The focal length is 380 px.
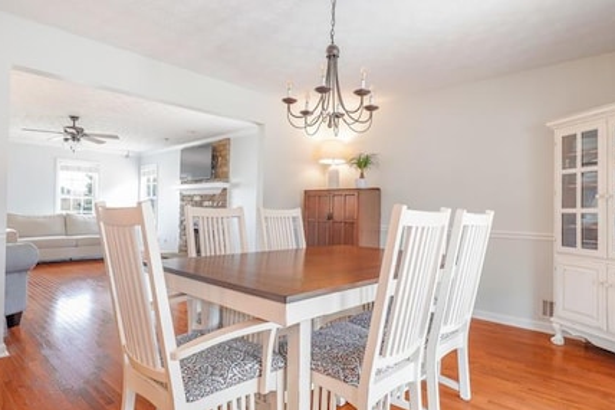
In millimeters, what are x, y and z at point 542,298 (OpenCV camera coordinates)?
(2091, 838, 3607)

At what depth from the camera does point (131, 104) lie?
15.4 ft

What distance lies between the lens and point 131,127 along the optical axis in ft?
19.6

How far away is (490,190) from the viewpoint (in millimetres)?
3896

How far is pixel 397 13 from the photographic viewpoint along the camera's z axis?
101 inches

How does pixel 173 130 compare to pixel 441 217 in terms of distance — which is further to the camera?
pixel 173 130

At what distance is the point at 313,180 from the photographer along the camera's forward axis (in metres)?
4.98

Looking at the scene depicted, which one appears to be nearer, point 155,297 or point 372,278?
point 155,297

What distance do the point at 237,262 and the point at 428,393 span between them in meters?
1.15

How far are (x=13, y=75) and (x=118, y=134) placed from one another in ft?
9.35

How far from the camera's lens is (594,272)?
298cm

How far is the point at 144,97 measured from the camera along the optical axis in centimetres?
330

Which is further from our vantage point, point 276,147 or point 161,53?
point 276,147

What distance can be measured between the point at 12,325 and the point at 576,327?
4.57 meters

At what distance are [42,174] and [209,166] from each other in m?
3.63

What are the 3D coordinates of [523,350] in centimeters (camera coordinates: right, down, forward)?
(164, 111, 307)

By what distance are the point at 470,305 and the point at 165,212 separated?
702 centimetres

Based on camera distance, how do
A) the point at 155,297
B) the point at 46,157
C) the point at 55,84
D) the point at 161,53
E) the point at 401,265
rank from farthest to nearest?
1. the point at 46,157
2. the point at 55,84
3. the point at 161,53
4. the point at 401,265
5. the point at 155,297

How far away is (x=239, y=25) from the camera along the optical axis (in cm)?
269

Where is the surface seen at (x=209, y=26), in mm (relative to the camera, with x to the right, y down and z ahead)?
(-723, -1293, 2703)

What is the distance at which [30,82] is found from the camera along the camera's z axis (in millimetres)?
3879

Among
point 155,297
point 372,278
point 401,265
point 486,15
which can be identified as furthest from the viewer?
point 486,15

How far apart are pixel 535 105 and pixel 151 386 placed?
3828 mm
